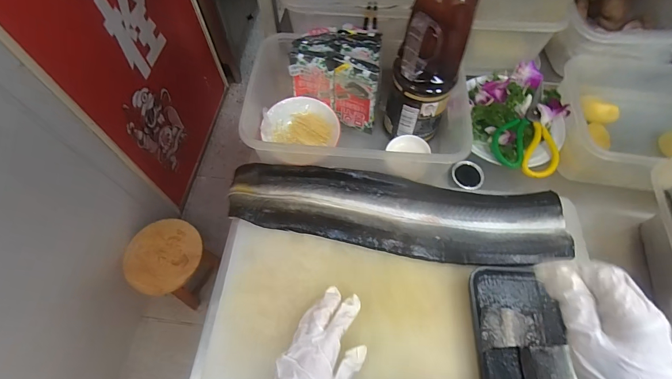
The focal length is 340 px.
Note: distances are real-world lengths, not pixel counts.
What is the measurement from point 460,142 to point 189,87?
120.6cm

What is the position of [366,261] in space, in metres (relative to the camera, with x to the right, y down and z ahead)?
(0.047, 0.107, 0.507)

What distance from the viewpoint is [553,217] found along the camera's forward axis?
1.752ft

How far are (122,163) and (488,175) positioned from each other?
1.03 m

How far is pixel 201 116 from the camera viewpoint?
1.47 metres

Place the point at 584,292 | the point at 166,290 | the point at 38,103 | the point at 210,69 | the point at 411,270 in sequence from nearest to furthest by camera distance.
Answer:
1. the point at 584,292
2. the point at 411,270
3. the point at 38,103
4. the point at 166,290
5. the point at 210,69

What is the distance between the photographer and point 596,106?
0.60 m

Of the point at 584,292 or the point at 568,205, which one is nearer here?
the point at 584,292

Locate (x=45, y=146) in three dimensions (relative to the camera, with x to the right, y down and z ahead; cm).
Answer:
(-69.2, -10.2, 83.0)

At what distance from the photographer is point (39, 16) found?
0.74 m

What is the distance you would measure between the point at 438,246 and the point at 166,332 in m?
1.13

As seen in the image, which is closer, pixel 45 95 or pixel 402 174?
pixel 402 174

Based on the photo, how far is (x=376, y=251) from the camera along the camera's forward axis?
0.51 metres

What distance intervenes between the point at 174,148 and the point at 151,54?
1.120 feet

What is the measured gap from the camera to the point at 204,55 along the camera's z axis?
1422mm

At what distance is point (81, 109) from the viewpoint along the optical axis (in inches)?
35.04

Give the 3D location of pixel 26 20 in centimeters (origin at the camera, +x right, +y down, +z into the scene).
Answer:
(-62.8, -34.3, 71.0)

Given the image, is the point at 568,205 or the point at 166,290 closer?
the point at 568,205

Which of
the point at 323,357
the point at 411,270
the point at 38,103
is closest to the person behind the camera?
the point at 323,357

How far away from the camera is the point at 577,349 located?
0.25 m

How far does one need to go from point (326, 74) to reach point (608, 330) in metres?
0.47

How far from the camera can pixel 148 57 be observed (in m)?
1.09

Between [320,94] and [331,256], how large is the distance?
0.27 meters
